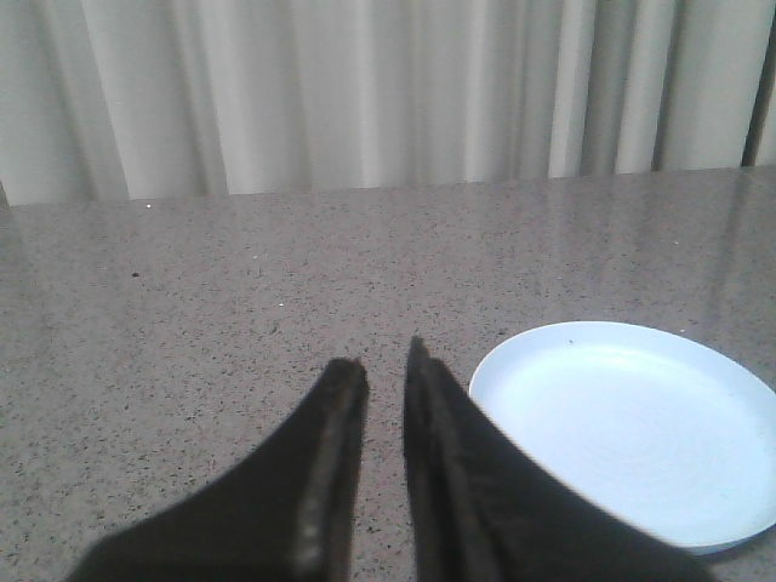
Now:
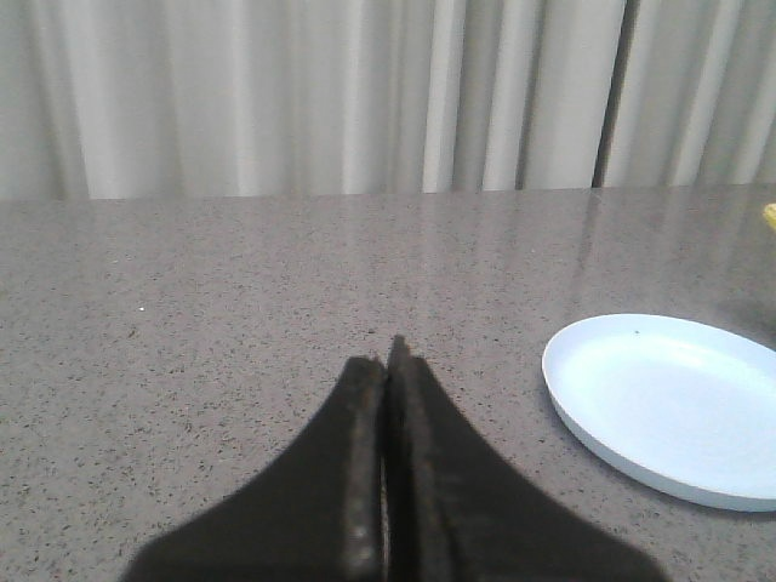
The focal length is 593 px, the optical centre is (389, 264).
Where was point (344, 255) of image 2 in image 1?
[471, 250]
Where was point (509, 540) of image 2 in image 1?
on the gripper
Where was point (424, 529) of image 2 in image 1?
on the gripper
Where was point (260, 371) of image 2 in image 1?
[394, 372]
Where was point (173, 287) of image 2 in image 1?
[309, 285]
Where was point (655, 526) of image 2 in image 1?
out of view
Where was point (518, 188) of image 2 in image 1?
[655, 170]
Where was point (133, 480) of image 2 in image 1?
hidden
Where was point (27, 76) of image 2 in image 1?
[173, 85]
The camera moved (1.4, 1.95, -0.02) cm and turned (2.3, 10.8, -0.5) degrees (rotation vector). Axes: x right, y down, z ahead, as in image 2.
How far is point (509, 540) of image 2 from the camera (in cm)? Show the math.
In image 1: it moves with the camera, so can't triangulate
Estimated depth ≈ 6.2 cm
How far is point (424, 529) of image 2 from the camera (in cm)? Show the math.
In image 1: it moves with the camera, so can't triangulate
Estimated depth ≈ 7.1 cm
